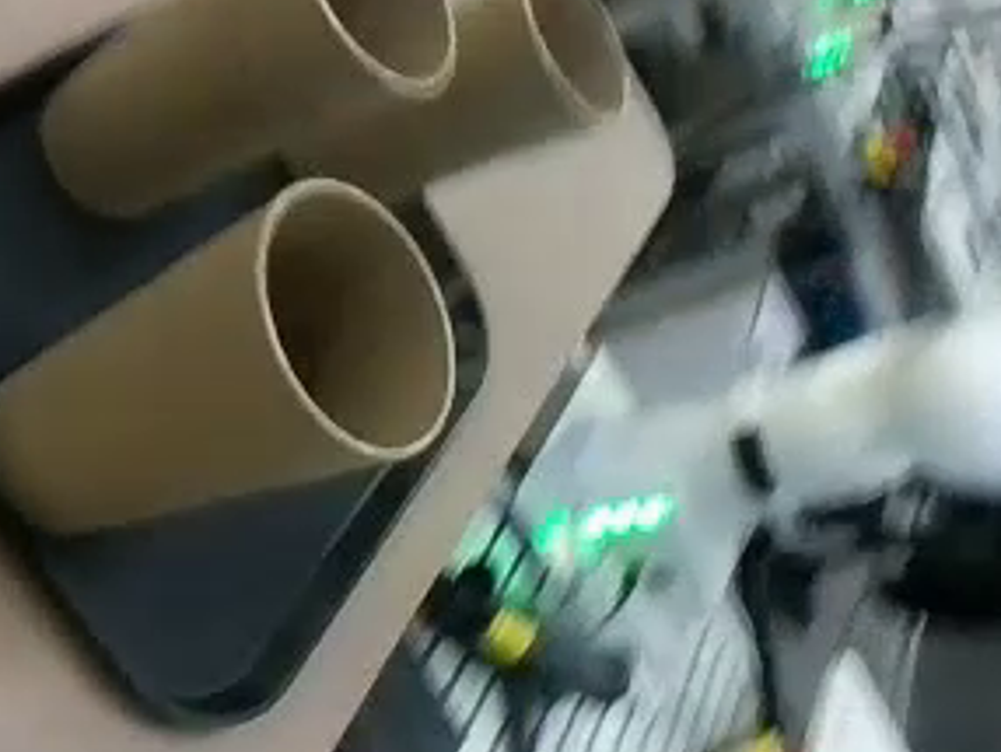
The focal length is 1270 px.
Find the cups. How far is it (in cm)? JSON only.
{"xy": [229, 362], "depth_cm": 34.5}
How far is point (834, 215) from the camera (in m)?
2.247
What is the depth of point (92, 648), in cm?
45.1
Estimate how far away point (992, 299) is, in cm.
237.8
